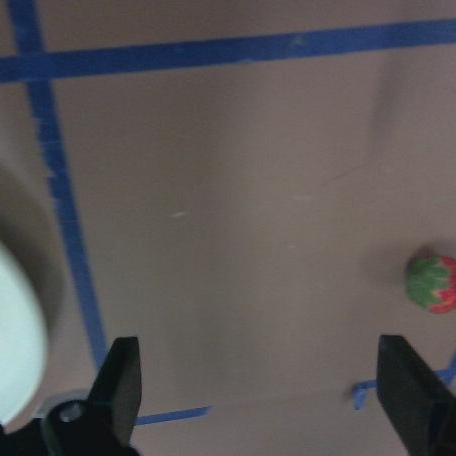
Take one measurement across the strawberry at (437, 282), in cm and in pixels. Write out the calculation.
True span ≈ 3.0 cm
Opposite edges: (437, 255), (437, 312)
Apparent span = 312 − 255 = 57 px
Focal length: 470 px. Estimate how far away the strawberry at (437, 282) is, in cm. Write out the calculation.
Distance from the camera = focal length × true span / apparent span = 470 × 3.0 / 57 = 24.7 cm
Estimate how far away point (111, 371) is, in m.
0.12
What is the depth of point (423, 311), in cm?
29.0
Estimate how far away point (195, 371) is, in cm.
29.1
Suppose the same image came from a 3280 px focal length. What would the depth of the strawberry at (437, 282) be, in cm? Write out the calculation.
Distance from the camera = focal length × true span / apparent span = 3280 × 3.0 / 57 = 172.6 cm
